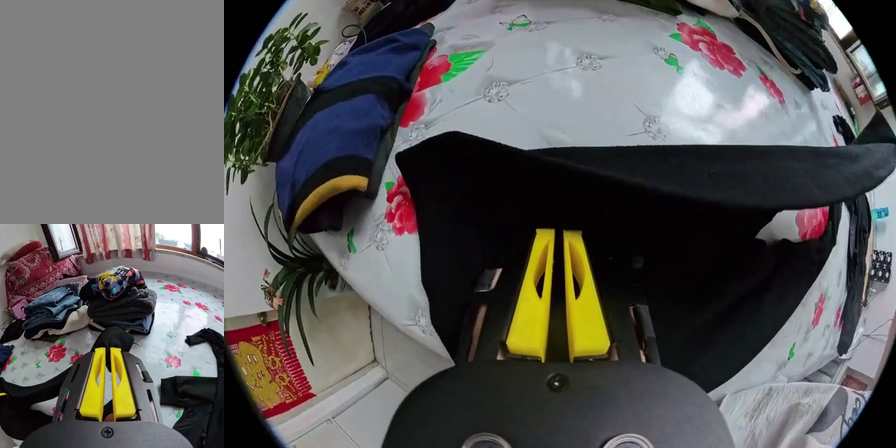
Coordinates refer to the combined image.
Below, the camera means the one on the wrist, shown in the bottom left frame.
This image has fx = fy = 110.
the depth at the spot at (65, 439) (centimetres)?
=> Approximately 3.2 cm
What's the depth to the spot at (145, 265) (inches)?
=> Approximately 51.5 in
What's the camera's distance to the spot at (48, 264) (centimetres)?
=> Approximately 107.9 cm
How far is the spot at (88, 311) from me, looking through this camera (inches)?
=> Approximately 23.9 in
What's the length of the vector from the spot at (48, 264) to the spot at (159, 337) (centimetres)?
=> Approximately 155.3 cm
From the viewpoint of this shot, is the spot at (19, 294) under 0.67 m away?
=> Nope
